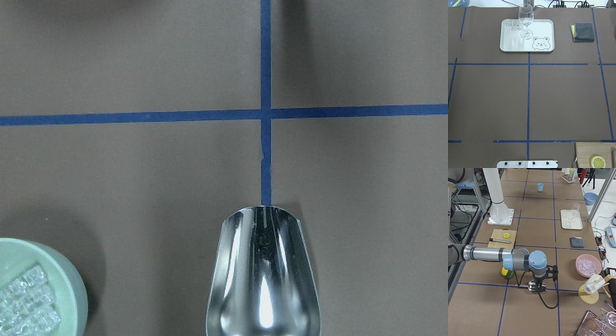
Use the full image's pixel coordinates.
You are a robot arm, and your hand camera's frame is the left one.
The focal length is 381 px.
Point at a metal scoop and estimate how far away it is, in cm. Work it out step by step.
Location: (263, 292)
Edge pixels: (211, 285), (314, 285)
Size in the image = 314 - 211 = 103 px
Actual size ~ 9.3 cm
Distance = focal length * actual size / size in the image = 381 * 9.3 / 103 = 34.4 cm
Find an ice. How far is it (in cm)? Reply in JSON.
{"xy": [24, 304], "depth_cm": 37.5}
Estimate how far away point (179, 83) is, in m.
0.382
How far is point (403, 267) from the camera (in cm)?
35.4
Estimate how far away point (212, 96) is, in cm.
37.8
